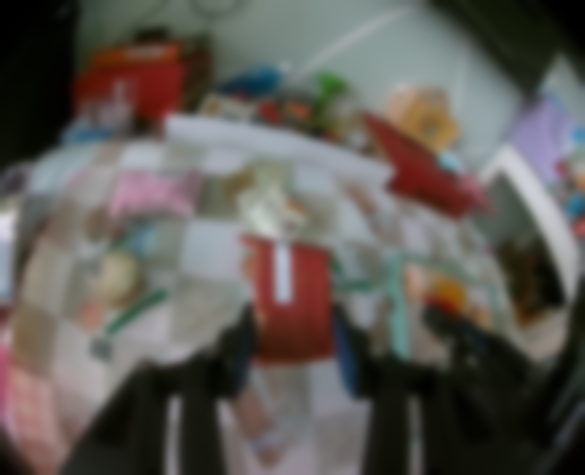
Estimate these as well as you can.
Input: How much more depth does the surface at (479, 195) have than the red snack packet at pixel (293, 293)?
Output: Something like 40.7 cm.
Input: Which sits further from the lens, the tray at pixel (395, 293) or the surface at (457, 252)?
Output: That's the surface at (457, 252).
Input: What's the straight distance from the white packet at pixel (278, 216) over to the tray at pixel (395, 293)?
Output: Around 16.3 cm.
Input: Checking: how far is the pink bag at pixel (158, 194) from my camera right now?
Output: That's 18.8 cm.
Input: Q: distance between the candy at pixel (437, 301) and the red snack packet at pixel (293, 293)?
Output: ~12.1 cm
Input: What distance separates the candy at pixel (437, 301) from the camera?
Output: About 14.8 cm.
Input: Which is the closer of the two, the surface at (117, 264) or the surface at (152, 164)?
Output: The surface at (117, 264) is closer to the camera.
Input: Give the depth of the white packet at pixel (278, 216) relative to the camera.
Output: Close to 24.0 cm.
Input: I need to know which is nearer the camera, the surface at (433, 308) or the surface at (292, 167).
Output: It's the surface at (433, 308).
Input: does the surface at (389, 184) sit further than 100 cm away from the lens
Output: No.
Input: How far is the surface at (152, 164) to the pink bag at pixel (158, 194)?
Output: 8.2 cm
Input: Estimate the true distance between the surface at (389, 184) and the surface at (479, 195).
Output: Estimated: 39.6 cm.
